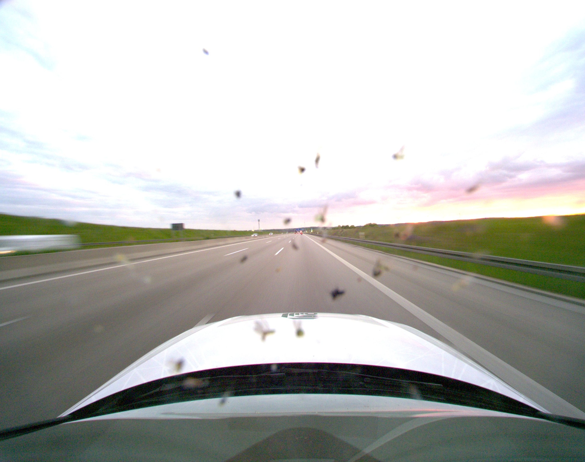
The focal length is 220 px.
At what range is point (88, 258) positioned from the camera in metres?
10.5

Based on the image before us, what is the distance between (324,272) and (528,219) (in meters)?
10.6

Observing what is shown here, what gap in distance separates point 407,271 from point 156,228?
204ft

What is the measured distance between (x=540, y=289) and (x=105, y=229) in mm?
53696

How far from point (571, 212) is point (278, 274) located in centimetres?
1317

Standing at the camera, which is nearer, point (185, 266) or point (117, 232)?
point (185, 266)

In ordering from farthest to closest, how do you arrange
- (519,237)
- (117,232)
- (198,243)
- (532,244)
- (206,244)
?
(117,232) > (206,244) > (198,243) > (519,237) > (532,244)

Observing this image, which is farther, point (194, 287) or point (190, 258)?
point (190, 258)

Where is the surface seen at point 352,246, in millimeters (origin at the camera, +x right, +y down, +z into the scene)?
(5263, 1583, 20477)

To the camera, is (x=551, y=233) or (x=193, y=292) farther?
(x=551, y=233)

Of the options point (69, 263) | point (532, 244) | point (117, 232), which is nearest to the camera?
point (532, 244)

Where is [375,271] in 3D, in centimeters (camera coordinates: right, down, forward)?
(295, 153, 816)

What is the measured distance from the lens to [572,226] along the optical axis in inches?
295

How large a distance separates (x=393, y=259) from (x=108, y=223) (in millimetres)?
51914

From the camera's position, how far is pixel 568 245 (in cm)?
706

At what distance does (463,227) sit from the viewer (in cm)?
1248

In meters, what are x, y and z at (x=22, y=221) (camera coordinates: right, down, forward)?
(-36.61, -1.05, 29.21)

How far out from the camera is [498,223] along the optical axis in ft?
35.6

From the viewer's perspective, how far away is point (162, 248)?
1617cm

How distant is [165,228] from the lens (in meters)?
61.2

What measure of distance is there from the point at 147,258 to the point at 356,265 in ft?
41.9

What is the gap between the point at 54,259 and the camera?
9067 millimetres

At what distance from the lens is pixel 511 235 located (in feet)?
30.0
